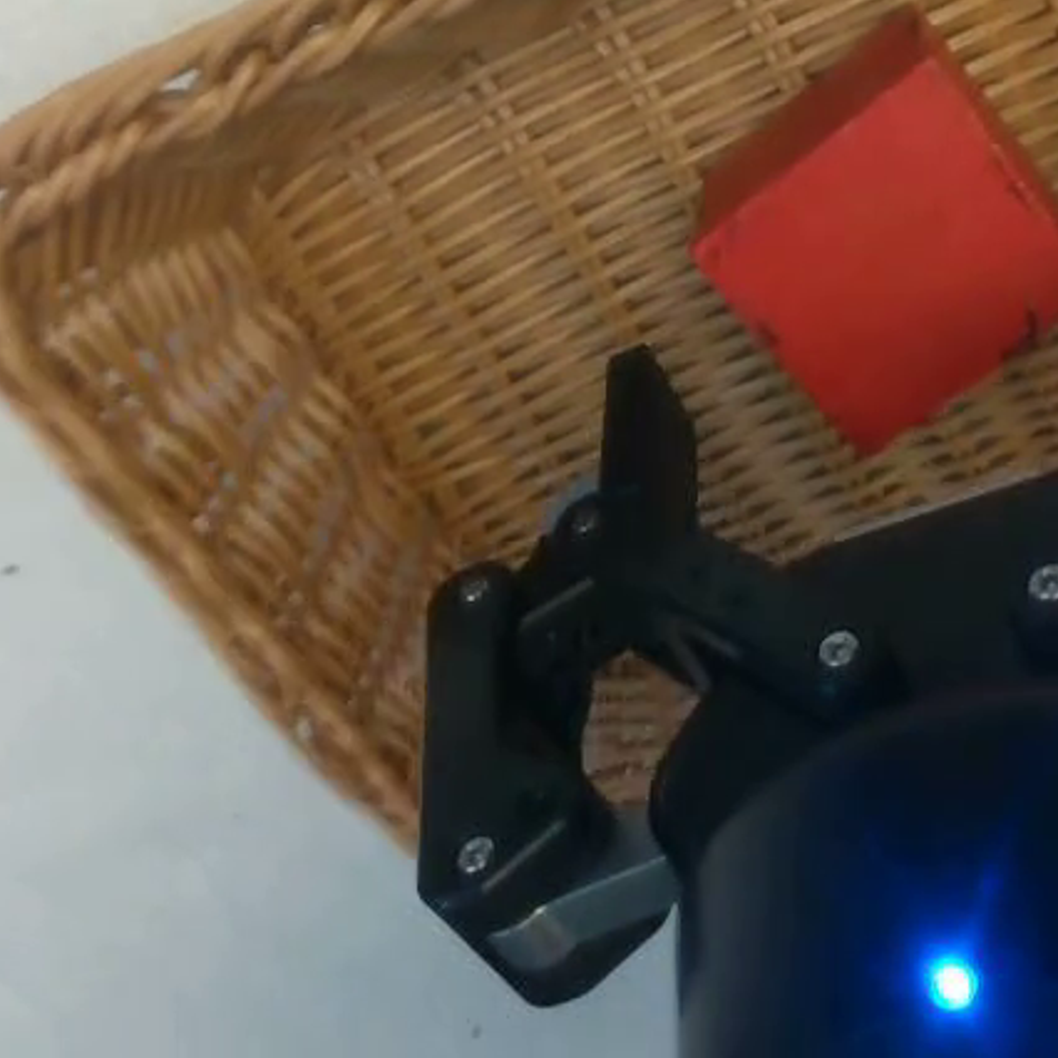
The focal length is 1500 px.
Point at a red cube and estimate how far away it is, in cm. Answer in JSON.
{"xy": [887, 239], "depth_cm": 24.1}
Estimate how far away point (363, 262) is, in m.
0.304
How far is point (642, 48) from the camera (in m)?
0.283
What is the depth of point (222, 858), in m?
0.408
